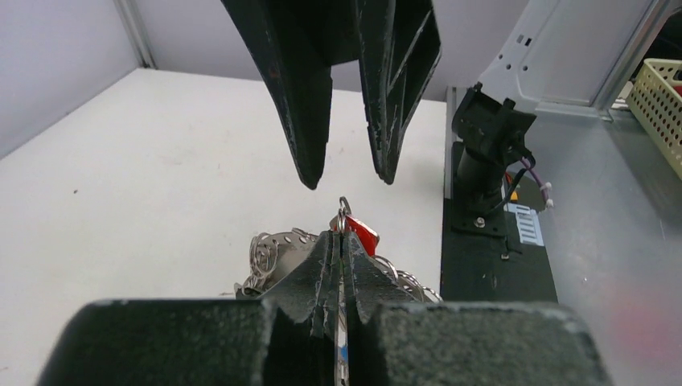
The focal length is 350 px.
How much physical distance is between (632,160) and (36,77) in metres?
1.011

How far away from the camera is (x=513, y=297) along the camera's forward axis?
385mm

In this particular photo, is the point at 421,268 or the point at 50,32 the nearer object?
the point at 421,268

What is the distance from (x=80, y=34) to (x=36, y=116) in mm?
182

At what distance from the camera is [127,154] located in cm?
56.8

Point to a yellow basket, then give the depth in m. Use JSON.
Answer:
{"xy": [655, 96], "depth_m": 0.597}

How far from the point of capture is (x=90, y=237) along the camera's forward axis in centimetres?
44.6

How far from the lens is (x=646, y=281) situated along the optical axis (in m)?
0.401

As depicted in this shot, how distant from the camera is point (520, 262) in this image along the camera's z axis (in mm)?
418

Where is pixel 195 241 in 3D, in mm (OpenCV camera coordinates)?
(-191, 59, 442)

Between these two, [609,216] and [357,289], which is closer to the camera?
[357,289]

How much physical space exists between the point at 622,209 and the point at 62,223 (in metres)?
0.769

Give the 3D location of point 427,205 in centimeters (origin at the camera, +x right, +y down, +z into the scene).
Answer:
(11.4, 1.4, 48.9)

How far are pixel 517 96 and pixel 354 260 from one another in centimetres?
35.8

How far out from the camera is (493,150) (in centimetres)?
42.0

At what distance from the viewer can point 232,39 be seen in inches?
29.81

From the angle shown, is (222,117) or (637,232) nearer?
(637,232)

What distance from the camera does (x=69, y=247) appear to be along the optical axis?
17.12 inches

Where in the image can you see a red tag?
(363,236)
